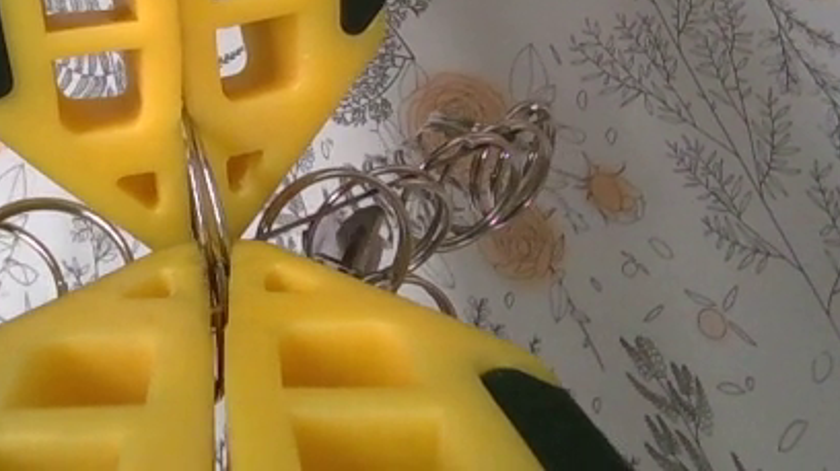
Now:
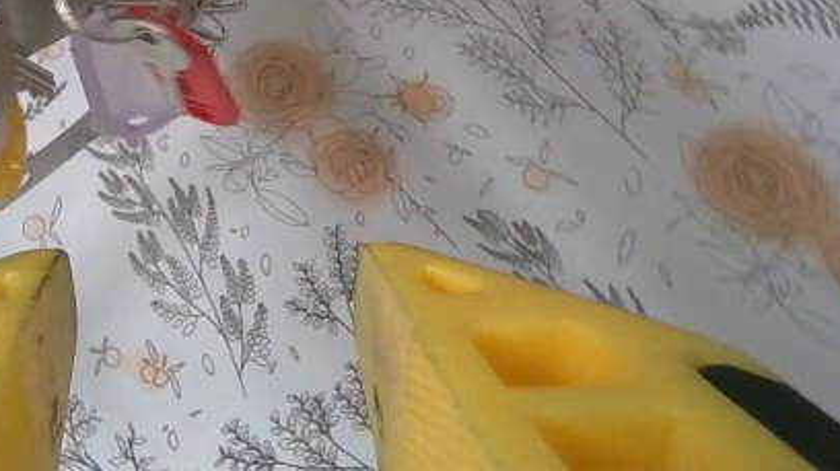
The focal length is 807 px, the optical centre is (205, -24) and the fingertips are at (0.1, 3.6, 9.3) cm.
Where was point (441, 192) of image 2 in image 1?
[603, 302]
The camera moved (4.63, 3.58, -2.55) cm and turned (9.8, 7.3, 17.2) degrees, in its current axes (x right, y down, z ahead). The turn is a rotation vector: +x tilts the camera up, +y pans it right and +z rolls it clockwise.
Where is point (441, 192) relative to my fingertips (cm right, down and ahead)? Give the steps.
In image 1: (603, 302)
Lens distortion: small
Corrected for the turn = (603, 302) rotated by (-9.8, -7.3, -17.2) degrees = (605, 323)
Disparity in x = 605 - 441 = 164 px
Pixels from centre = 605 - 205 = 400 px
Depth = (focal length × move right - pixels from centre × move ahead) / disparity = (807 × 4.63 - 400 × (-2.55)) / 164 = (3736.41 - (-1020)) / 164 = 4756.41 / 164 = 29.0 cm
Right of the camera = (x - centre x) × depth / focal length = (441 - 205) × 29.0 / 807 = 8.5 cm
Down from the camera = (y - centre y) × depth / focal length = (192 - (-24)) × 29.0 / 807 = 7.8 cm
From the fingertips = (right, down, depth) - fingertips = (8.5, 7.8, 29.0) - (0.1, 3.6, 9.3) = (8.4, 4.2, 19.7) cm
If I closed now, would that point be between the fingertips? no
